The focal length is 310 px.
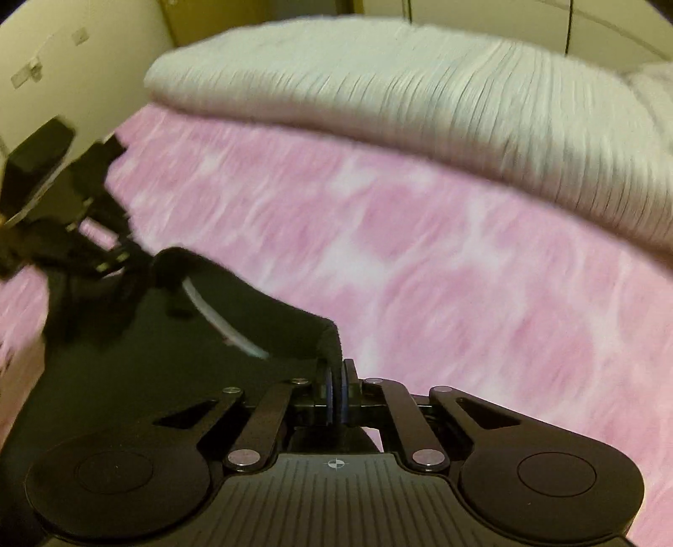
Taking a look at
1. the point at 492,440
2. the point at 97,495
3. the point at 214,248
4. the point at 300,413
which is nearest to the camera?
the point at 97,495

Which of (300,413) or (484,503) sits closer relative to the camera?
(484,503)

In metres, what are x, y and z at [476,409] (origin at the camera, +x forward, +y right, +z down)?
(0.078, 0.042, 0.034)

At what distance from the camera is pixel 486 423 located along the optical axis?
72 mm

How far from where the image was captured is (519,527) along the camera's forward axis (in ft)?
0.106

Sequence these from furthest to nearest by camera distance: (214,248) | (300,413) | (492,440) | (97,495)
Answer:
1. (214,248)
2. (300,413)
3. (492,440)
4. (97,495)

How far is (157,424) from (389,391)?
67 mm

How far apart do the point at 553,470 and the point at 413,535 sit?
0.110 feet

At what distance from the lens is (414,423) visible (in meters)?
0.070

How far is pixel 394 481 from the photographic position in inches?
1.95

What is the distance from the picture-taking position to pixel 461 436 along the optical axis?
2.55 inches

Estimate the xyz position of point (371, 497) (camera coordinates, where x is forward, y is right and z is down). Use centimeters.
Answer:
(4.6, 0.7, 3.6)

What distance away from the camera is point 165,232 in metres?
0.403

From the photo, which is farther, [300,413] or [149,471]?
[300,413]

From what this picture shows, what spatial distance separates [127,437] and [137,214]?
49.6 cm

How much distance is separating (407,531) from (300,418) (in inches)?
2.23

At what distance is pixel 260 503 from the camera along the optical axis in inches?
1.72

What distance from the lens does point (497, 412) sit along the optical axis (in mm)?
72

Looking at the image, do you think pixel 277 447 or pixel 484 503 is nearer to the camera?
pixel 484 503

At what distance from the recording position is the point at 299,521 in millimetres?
40

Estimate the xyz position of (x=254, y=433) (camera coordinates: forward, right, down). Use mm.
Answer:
(65, -17, 33)
